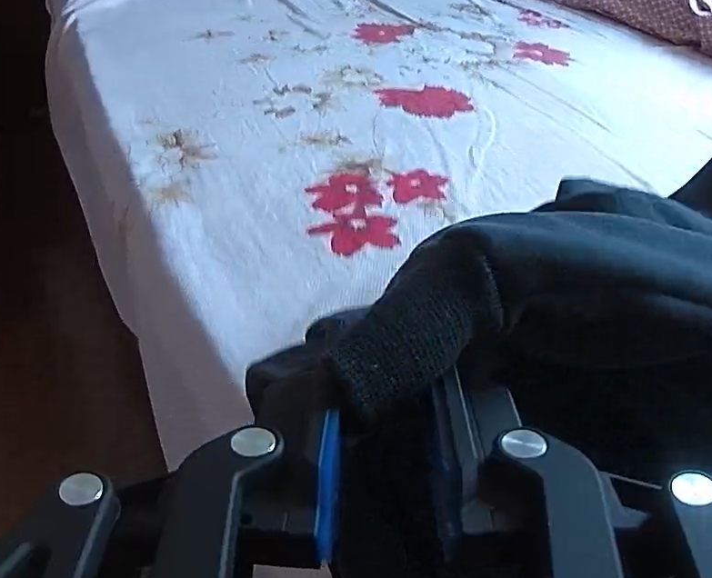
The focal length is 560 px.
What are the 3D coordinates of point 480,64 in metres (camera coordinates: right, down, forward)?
(0.156, -0.278, 0.648)

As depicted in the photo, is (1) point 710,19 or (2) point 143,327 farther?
(1) point 710,19

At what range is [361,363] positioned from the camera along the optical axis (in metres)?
0.094

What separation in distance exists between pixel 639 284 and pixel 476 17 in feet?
2.846

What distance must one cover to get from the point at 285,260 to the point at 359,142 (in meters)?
0.168

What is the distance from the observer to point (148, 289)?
1.098ft

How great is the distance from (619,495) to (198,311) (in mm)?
263

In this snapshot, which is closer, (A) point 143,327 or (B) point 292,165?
(A) point 143,327

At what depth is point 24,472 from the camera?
727mm

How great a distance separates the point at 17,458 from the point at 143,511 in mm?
870

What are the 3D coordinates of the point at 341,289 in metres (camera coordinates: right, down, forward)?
(-0.008, 0.000, 0.326)

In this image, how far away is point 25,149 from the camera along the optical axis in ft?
4.289

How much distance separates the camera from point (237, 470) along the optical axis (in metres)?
0.076

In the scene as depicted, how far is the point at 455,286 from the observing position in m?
0.101

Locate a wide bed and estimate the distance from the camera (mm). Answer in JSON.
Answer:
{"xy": [290, 102], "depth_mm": 513}

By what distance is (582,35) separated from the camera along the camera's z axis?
2.768ft

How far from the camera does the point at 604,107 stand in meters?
0.587

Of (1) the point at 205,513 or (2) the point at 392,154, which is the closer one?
(1) the point at 205,513
